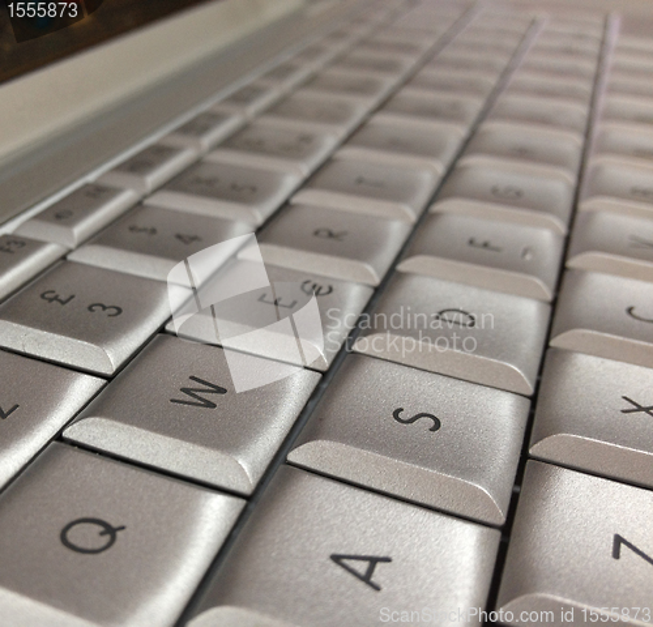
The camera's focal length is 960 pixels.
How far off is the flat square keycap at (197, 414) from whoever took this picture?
About 8cm.
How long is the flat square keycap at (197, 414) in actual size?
About 2cm.
